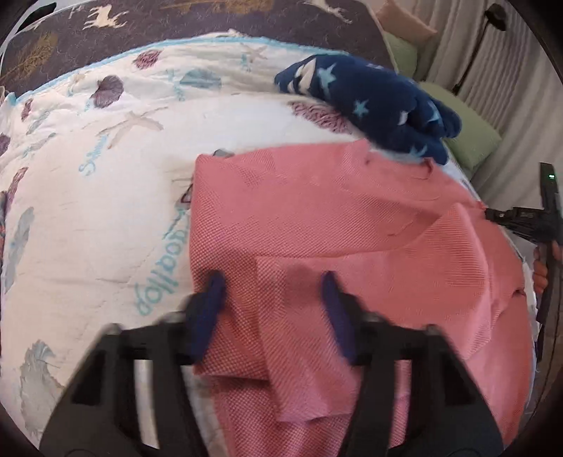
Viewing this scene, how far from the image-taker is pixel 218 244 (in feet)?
0.384

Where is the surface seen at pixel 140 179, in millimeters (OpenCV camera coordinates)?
(-110, -38, 155)

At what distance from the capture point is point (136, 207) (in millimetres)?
138

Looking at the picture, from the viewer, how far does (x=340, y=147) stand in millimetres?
202

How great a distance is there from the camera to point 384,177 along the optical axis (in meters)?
0.195

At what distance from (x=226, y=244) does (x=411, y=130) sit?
280 mm

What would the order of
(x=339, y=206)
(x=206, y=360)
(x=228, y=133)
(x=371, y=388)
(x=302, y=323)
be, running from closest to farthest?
1. (x=371, y=388)
2. (x=206, y=360)
3. (x=302, y=323)
4. (x=339, y=206)
5. (x=228, y=133)

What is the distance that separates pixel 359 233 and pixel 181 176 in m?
0.143

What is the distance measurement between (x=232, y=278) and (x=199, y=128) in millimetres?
174

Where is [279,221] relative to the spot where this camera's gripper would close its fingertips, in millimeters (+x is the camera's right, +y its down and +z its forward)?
(5, -36, 7)

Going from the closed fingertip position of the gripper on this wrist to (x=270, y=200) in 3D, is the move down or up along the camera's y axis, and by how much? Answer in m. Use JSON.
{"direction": "up", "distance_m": 0.051}

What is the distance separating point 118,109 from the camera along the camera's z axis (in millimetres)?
351

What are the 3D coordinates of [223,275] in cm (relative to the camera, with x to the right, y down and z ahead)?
(-2.5, 2.7, 11.0)

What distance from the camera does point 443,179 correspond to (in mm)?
218

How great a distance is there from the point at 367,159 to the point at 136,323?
24.3 centimetres

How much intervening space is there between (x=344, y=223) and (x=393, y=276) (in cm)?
5.1

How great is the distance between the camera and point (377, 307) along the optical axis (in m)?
0.113

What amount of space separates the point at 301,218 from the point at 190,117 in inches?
7.37

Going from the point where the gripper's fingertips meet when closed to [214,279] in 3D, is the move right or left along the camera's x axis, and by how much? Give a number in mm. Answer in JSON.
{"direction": "left", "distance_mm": 28}

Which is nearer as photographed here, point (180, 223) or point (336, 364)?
point (336, 364)

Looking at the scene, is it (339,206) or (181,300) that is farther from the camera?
(339,206)

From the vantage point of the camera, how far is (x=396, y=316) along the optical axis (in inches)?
4.24

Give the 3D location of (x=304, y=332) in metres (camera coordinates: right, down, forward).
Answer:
(0.016, 0.054, 0.098)

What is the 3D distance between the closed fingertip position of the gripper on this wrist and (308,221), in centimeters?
4.6

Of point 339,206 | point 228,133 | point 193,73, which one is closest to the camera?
point 339,206

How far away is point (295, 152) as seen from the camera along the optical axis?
18.7 cm
